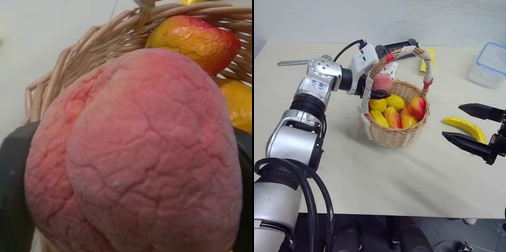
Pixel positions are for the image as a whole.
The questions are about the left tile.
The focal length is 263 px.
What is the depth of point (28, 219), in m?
0.069
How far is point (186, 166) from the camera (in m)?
0.054
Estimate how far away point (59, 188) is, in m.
0.061
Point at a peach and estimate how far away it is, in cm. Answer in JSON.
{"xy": [136, 160], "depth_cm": 5.4}
